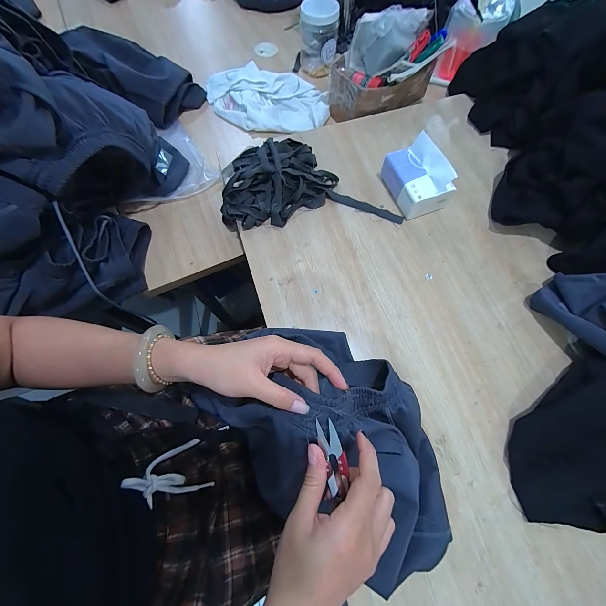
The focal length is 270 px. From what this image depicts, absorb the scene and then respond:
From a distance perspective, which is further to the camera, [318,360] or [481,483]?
[481,483]

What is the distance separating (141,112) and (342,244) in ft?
1.54

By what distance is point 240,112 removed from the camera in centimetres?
64.5

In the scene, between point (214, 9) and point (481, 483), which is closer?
point (481, 483)

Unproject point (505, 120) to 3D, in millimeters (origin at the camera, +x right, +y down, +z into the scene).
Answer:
(429, -388, 568)

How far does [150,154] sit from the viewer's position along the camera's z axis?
509mm

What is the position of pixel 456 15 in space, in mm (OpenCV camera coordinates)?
(352, -657, 611)

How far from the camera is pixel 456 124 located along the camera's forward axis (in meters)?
0.61

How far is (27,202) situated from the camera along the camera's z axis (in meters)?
0.37

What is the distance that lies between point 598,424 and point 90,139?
2.775 ft

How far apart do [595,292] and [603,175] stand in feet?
0.59

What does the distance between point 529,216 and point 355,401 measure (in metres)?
0.47

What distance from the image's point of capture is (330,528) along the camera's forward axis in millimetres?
203

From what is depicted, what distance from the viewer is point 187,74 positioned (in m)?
0.66

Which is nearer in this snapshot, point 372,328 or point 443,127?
point 372,328

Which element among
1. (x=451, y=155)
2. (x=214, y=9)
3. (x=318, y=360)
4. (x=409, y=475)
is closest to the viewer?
(x=318, y=360)

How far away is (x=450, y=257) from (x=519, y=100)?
14.43 inches

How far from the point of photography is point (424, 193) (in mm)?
470

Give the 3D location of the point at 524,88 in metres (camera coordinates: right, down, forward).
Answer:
(0.437, -0.422, 0.528)

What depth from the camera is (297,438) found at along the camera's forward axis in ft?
0.85

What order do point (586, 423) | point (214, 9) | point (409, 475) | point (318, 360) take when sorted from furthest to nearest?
point (214, 9) > point (586, 423) > point (409, 475) > point (318, 360)

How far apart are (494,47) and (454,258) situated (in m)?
0.50

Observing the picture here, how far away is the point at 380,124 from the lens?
0.60 metres
